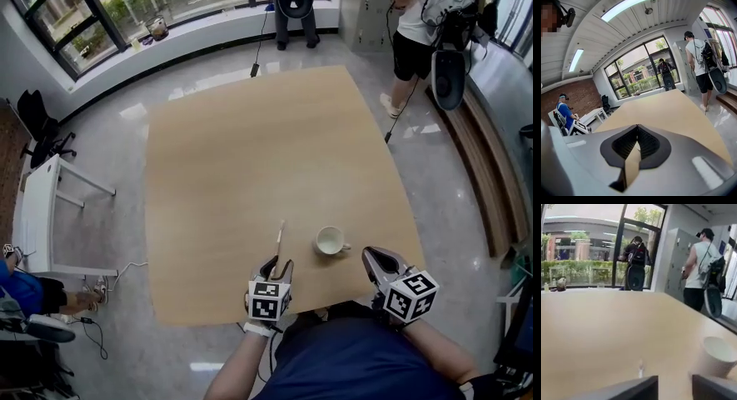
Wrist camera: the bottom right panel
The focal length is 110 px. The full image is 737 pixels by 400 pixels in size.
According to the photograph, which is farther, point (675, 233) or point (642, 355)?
point (675, 233)

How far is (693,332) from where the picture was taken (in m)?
0.350

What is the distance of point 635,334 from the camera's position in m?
0.319

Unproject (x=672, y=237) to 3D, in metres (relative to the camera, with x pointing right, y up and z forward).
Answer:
(0.581, 1.263, 1.938)

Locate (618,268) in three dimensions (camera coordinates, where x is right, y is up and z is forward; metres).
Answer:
(-0.463, 0.716, 2.415)

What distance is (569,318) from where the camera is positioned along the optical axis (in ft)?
1.260

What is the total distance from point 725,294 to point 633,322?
532.3 centimetres

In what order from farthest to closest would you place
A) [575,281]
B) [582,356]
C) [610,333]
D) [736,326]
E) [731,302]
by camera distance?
[731,302] → [575,281] → [736,326] → [610,333] → [582,356]

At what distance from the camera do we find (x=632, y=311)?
1.596 ft

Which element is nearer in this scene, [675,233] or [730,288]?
[675,233]

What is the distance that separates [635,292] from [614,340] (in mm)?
576

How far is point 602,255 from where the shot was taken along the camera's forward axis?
7.487 feet

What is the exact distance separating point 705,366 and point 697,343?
153mm

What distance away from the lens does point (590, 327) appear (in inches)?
13.34

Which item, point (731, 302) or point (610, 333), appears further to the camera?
point (731, 302)

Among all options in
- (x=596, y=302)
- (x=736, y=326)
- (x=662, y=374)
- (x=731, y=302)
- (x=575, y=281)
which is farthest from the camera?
(x=731, y=302)

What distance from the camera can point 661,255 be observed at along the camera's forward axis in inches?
90.12

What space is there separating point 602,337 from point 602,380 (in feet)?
0.455

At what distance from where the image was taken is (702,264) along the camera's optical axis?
4.047 ft

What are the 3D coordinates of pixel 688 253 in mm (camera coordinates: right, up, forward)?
(929, 1038, 2009)

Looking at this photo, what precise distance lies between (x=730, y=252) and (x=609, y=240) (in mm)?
4214

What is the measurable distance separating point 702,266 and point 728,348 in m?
1.382

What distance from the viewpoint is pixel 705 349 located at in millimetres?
151
